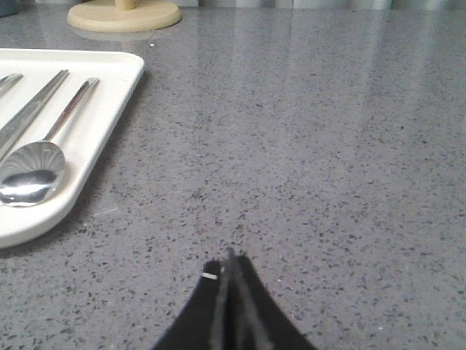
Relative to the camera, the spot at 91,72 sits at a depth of 39.8 centimeters.
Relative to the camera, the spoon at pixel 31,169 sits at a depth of 24.1 centimeters.
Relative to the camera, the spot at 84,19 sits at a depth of 52.4 centimeters.
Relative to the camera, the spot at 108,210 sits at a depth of 22.9 centimeters.
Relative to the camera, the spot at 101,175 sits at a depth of 25.6 centimeters.
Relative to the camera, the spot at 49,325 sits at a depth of 16.6 centimeters.
